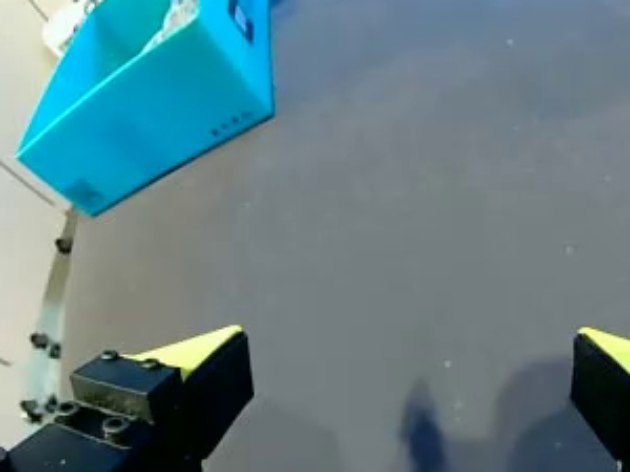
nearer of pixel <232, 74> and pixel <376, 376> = pixel <376, 376>
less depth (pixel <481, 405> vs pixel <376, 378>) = pixel <481, 405>
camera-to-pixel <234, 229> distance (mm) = 406
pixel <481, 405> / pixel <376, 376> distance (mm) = 71
